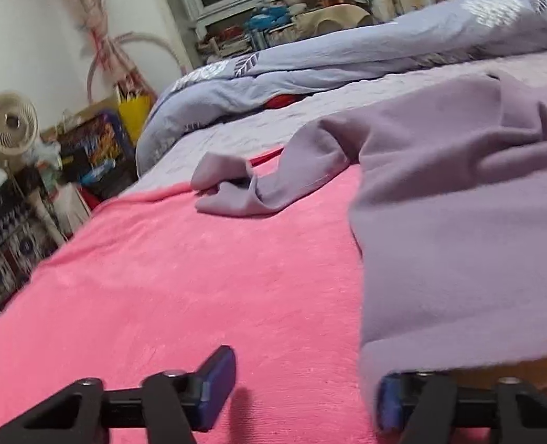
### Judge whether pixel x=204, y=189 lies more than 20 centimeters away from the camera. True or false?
true

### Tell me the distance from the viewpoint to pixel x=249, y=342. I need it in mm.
about 201 millimeters

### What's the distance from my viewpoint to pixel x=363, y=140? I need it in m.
about 0.398 meters

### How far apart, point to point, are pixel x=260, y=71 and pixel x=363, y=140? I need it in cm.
about 74.2 centimeters

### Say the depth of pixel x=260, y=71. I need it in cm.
about 104.6 centimeters

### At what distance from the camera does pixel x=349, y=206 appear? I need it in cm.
about 29.1 centimeters

